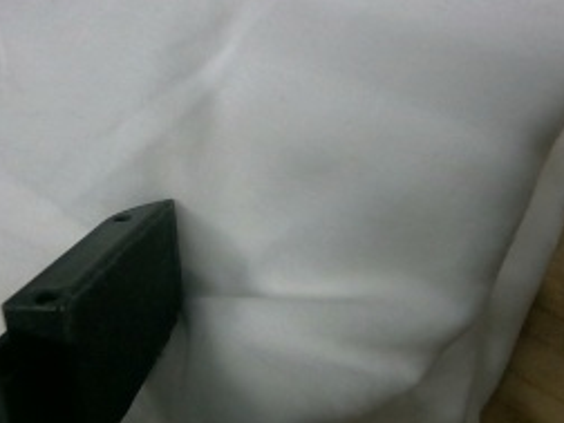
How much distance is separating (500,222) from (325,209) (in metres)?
0.03

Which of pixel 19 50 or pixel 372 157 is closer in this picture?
pixel 372 157

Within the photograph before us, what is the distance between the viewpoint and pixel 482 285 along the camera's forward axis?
0.252ft

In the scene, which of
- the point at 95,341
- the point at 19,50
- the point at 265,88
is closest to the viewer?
the point at 95,341

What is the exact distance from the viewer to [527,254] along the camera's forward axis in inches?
3.52

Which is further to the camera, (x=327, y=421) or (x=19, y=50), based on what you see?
(x=19, y=50)

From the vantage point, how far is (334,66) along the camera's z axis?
8.6cm

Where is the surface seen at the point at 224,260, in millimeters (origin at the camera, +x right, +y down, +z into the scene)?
(-10, 9, 92)

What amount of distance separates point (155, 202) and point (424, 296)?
5.5 cm

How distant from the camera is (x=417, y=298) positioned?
7.7cm

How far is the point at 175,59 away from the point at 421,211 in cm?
6.2

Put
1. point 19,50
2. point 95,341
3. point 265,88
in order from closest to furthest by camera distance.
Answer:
point 95,341
point 265,88
point 19,50

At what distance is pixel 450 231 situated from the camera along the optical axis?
76 millimetres

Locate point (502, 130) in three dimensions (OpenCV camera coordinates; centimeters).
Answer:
(3.5, -1.3, 7.4)

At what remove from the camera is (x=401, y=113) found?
0.08 metres

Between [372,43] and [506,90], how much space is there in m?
0.02

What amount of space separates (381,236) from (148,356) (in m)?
0.04

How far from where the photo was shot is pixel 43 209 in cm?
12.1

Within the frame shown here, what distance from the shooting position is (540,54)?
7.2 centimetres

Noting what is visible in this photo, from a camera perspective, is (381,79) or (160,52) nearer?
(381,79)

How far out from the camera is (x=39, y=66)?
130 mm

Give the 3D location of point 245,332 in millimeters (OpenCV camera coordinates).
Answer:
(-6, 21, 84)
